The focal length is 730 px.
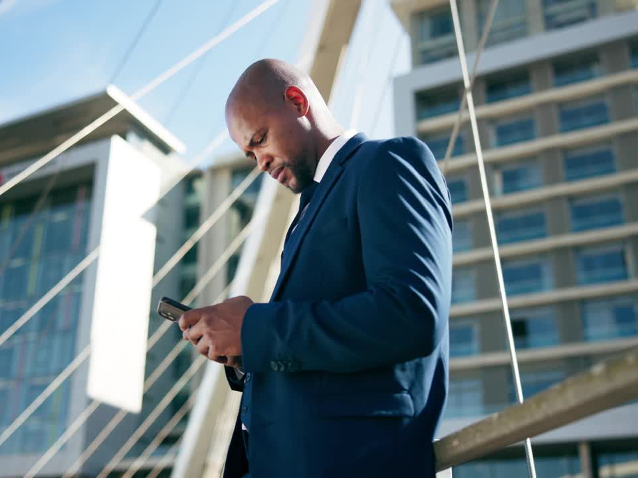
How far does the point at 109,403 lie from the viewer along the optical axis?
63.1ft

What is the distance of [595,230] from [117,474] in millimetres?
13584

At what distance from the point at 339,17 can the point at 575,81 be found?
62.1 ft

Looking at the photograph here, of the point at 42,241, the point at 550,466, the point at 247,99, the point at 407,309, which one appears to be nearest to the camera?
the point at 407,309

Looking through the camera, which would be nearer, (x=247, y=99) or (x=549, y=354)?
(x=247, y=99)

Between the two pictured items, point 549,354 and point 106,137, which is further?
point 106,137

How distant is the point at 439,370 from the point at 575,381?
9.1 inches

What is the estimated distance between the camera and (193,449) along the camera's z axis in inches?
76.3

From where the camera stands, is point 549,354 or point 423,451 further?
point 549,354

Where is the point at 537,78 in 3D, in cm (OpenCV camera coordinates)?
(584, -432, 1973)

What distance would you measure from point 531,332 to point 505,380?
136 centimetres

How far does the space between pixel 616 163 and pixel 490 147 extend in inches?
124

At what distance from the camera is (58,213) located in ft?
68.0

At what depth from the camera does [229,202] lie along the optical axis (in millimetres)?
2552

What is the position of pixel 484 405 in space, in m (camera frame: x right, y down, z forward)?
(3.98, 4.00, 17.65)

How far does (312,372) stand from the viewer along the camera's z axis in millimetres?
550

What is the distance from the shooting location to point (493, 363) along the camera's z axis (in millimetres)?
17717

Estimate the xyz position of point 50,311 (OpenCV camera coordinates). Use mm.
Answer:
(-7202, 1932, 19243)

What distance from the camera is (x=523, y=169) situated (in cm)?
1934

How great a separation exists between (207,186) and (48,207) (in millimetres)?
4778

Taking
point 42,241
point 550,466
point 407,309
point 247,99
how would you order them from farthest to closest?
point 42,241, point 550,466, point 247,99, point 407,309

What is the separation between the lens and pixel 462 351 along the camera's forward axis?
59.9 feet

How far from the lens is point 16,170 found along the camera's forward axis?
63.0 feet
